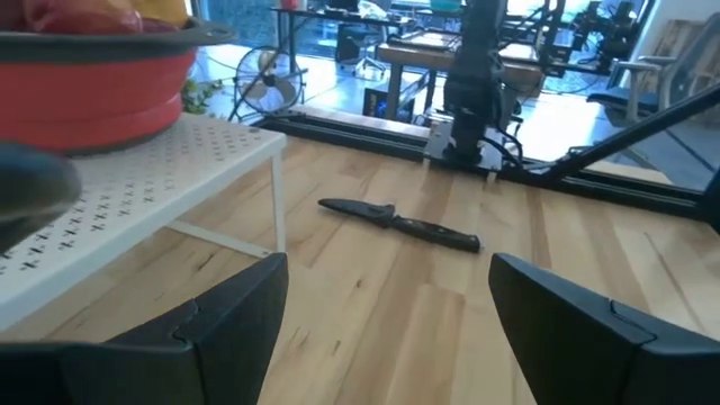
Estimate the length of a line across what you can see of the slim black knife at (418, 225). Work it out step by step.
Actual size ≈ 19.2 cm
Edge pixels: (331, 199), (480, 244)
Apparent size = √((480 - 331)² + (244 - 199)²) = 156 px
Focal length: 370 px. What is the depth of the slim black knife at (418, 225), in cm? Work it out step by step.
Distance = focal length · actual size / apparent size = 370 · 19.2 / 156 = 45.5 cm
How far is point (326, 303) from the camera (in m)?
0.335
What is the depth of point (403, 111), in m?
2.362
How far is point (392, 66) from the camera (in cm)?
176.9
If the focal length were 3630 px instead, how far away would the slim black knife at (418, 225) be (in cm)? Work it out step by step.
Distance = focal length · actual size / apparent size = 3630 · 19.2 / 156 = 446.8 cm
